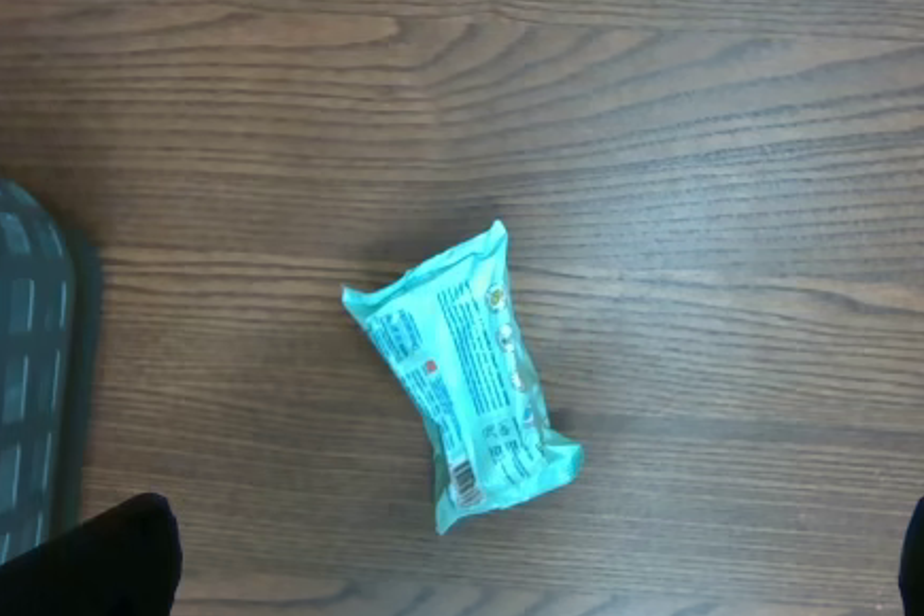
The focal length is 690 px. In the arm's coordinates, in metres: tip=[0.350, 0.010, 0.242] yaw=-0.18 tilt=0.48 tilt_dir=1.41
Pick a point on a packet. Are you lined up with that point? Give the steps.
Packet: pixel (436, 321)
Going straight down, the gripper lands at: (529, 375)
Gap right in the image ≈ -0.043 m
Gap up in the image ≈ 0.024 m
Image right, in the arm's axes = (cos(yaw), sin(yaw)) = (cos(-0.18), sin(-0.18)) = (0.984, -0.179)
Image up, in the arm's axes = (-sin(yaw), cos(yaw)) = (0.179, 0.984)
Move = gap right × image right + gap up × image up = -0.043 × (0.984, -0.179) + 0.024 × (0.179, 0.984) = (-0.038, 0.031) m
Goal = tip + move = (0.350, 0.010) + (-0.038, 0.031) = (0.312, 0.041) m
Length of the move = √((-0.038)² + 0.031²) = 0.049 m
Lined up (within 0.02 m)? 0.049 ≥ 0.02, so no
